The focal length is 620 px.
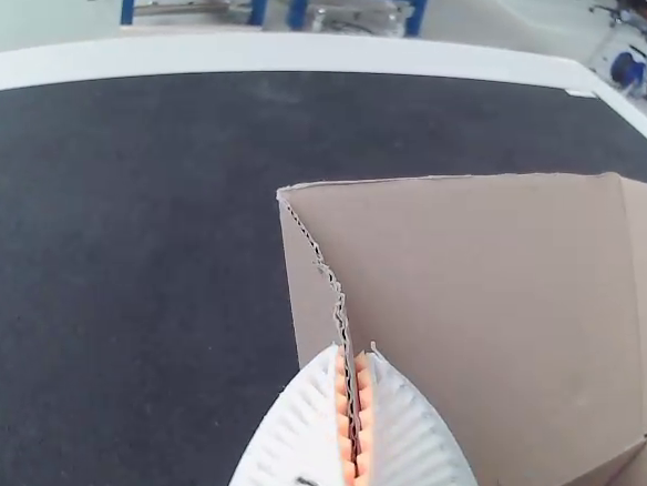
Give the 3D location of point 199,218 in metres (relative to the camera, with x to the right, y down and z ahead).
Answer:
(-0.091, -0.019, 0.442)

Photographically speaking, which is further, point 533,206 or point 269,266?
point 269,266

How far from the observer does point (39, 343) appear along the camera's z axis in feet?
1.07

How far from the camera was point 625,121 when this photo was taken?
791 millimetres

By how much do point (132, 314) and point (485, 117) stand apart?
1.567 ft

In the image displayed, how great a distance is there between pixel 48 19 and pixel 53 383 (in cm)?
304.9

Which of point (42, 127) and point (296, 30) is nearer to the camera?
point (42, 127)

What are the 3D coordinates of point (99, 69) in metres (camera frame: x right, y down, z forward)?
(-0.255, -0.196, 0.618)

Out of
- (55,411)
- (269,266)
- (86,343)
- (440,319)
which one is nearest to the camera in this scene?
(440,319)

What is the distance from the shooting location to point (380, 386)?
5.28 inches

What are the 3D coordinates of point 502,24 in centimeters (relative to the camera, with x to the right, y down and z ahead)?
(115.9, -144.8, 366.1)

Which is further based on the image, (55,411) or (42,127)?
(42,127)

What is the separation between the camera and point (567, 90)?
2.703 feet

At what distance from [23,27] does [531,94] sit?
2.80m

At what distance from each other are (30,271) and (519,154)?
19.14 inches

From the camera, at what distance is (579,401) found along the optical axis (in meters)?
0.22

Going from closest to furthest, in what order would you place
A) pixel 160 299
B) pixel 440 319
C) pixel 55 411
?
pixel 440 319
pixel 55 411
pixel 160 299

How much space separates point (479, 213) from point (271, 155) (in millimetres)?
331

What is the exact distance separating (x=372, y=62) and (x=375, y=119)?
0.551ft

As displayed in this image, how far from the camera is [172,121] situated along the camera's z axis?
0.55m

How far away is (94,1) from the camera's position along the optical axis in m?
2.99

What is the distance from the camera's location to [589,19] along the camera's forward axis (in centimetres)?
467.0

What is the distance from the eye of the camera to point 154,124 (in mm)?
537
